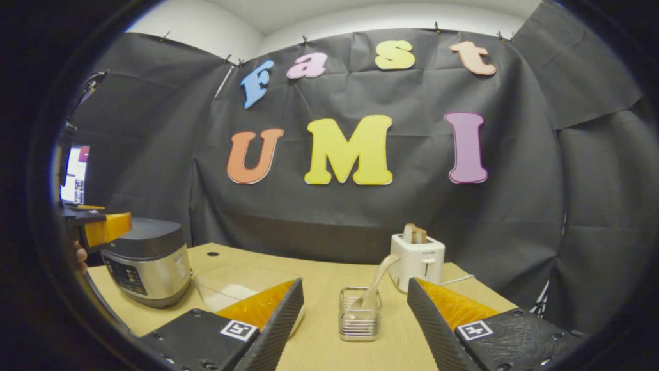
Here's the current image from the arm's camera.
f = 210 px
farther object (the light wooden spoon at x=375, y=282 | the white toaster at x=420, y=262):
The white toaster.
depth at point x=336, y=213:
78 cm.
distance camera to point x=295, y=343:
26 cm.
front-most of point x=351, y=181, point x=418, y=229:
Point x=418, y=229.
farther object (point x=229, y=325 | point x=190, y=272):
Point x=190, y=272.
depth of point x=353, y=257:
77 cm.
